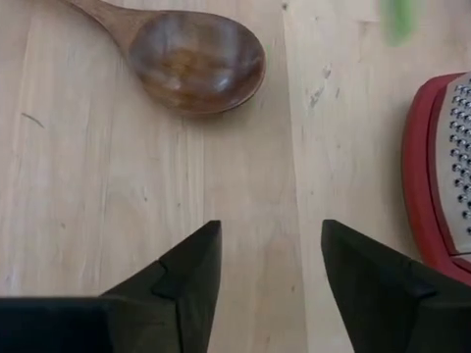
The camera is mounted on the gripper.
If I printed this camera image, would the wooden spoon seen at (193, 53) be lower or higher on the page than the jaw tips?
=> Higher
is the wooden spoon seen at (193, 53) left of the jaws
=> Yes
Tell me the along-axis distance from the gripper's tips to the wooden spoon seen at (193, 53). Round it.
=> Approximately 7 cm
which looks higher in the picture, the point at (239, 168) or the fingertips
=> The point at (239, 168)
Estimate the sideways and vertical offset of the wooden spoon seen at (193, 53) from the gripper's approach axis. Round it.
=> 3 cm to the left and 6 cm up
